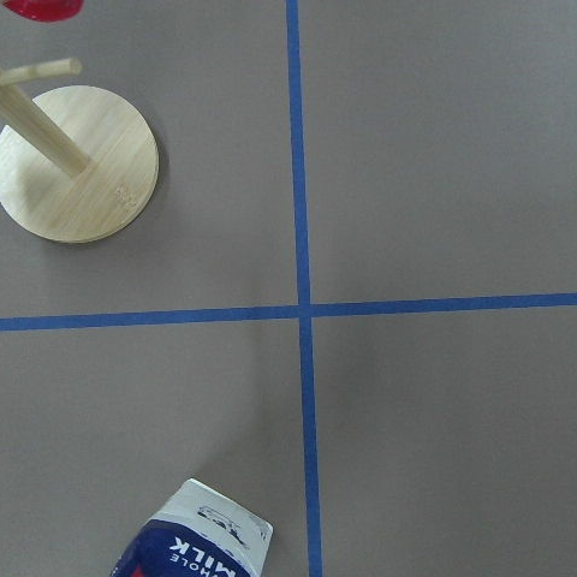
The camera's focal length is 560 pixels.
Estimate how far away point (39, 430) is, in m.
0.42
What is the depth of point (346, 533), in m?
0.42
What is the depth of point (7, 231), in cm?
43.9
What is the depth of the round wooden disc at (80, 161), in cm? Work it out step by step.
Real size ≈ 12.5 cm
Edge pixels: (19, 223), (134, 108)
Apparent size = √((134 − 19)² + (223 − 108)²) = 163 px
Distance from the camera = focal length × real size / apparent size = 560 × 12.5 / 163 = 42.9 cm
